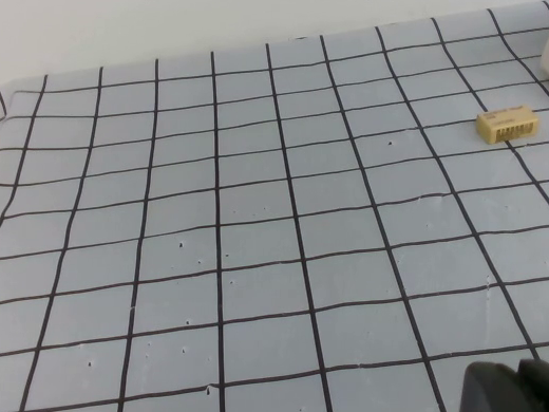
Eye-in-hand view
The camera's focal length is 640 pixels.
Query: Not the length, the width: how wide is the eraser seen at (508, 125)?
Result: About 2.3 centimetres.
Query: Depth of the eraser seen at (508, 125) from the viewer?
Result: About 42.5 centimetres.
